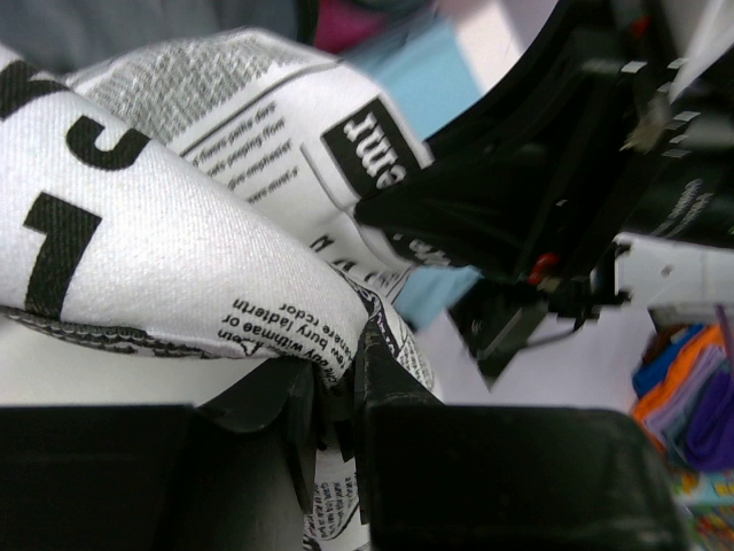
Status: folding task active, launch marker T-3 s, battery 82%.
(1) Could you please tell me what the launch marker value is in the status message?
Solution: The launch marker is T-3 s.
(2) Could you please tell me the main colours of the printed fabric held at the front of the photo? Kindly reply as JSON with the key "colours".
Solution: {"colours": ["white", "black"]}
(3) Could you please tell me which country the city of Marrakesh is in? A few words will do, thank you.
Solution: Morocco
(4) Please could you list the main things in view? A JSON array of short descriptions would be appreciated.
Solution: ["fabric printed with lettering", "gripper fingers at the bottom edge", "robotic arm or gripper at the upper right", "pile of colourful folded cloth-like items at the right"]
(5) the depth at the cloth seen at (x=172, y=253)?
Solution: 0.094 m
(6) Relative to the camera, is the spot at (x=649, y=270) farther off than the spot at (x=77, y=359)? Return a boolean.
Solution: true
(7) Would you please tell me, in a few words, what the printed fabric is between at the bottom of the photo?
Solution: Between the black gripper's fingers
